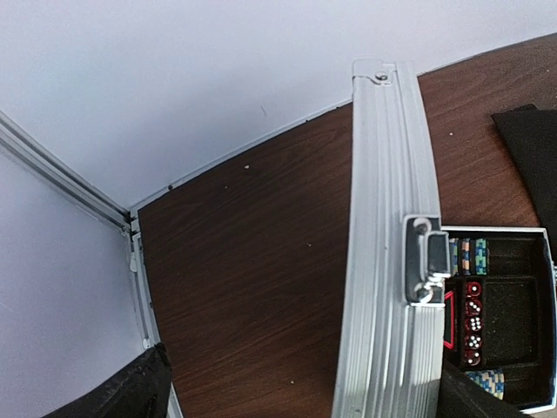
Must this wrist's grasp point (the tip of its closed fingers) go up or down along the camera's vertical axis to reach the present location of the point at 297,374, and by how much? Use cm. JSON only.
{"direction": "down", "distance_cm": 12.0}

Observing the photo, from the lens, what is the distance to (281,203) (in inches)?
15.38

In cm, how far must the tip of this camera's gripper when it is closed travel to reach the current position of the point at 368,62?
13.8

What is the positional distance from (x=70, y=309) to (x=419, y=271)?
387 millimetres

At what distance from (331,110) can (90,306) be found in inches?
18.24

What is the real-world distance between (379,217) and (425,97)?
42.4 centimetres

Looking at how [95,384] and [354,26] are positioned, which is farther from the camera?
[354,26]

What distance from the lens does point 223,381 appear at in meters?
0.304

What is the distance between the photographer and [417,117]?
106mm

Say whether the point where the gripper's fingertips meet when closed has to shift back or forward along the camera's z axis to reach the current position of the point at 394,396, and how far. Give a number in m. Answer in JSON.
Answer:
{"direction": "back", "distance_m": 0.027}

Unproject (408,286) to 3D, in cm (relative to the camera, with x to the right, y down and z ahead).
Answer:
(3.5, 2.0, 7.8)

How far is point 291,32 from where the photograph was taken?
12.93 inches

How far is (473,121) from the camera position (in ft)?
1.222

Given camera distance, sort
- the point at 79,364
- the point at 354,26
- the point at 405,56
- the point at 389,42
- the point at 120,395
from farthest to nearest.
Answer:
1. the point at 405,56
2. the point at 389,42
3. the point at 354,26
4. the point at 79,364
5. the point at 120,395

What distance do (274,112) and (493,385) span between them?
1.479 ft

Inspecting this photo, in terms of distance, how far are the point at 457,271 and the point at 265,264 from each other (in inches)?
8.79

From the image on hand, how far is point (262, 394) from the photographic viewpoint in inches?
11.35

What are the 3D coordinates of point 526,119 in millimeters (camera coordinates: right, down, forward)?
(373, -151, 332)

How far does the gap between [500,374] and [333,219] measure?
264mm

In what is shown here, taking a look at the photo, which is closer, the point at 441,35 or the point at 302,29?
the point at 302,29

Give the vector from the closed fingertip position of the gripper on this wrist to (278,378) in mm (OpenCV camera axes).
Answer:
(-10, 128, 200)

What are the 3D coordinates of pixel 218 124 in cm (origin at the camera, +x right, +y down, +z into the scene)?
(-10.1, -13.8, 41.5)

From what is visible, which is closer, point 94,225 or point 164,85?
point 164,85

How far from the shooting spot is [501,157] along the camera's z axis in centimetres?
33.7

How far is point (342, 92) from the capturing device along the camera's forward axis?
44.0 centimetres

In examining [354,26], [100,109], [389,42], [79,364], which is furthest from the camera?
[389,42]

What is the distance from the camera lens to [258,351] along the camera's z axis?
312 millimetres
